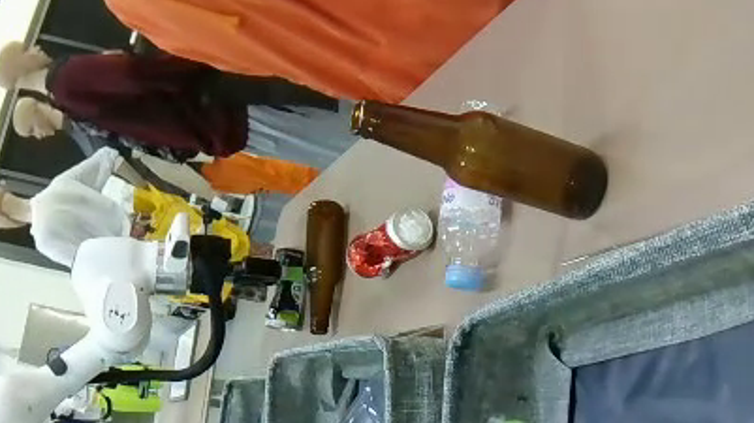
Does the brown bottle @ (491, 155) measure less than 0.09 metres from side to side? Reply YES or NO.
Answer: YES
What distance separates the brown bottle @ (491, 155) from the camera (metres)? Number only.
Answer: 0.43
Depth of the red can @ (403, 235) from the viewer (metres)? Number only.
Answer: 0.69
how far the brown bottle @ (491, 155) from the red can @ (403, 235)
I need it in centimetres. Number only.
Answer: 27
